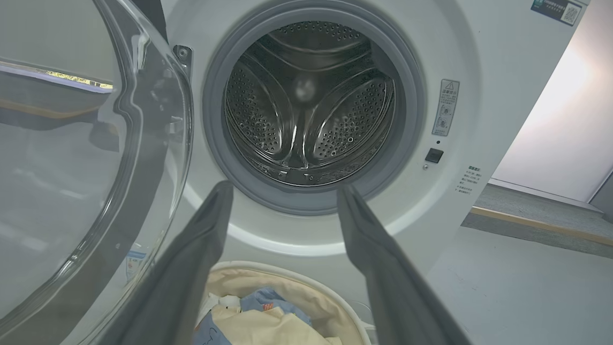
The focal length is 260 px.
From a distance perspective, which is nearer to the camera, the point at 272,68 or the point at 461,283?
the point at 272,68

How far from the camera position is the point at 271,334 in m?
0.372

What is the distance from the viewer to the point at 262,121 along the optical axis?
71.9 centimetres

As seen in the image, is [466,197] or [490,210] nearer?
[466,197]

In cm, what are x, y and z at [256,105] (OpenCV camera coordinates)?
(-13.5, -17.6, 68.3)

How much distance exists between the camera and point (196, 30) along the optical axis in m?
0.329

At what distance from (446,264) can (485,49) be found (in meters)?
0.845

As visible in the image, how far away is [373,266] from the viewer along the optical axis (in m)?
0.078

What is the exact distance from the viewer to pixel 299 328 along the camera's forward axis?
1.293 feet

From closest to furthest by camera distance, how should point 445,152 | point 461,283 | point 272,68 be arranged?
1. point 445,152
2. point 272,68
3. point 461,283

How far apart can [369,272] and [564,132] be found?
172.5cm

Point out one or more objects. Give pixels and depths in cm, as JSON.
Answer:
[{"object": "washing machine", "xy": [485, 54], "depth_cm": 33.7}, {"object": "floor", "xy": [512, 295], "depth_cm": 91.4}]

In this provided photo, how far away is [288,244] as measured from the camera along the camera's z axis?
50.2 centimetres

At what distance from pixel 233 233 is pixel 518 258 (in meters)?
1.235

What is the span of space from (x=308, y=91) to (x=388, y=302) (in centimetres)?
68.6

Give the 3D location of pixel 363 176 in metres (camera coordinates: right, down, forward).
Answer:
(0.095, 0.007, 0.454)

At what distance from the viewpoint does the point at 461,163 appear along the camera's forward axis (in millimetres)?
412

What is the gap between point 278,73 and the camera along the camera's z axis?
0.669m
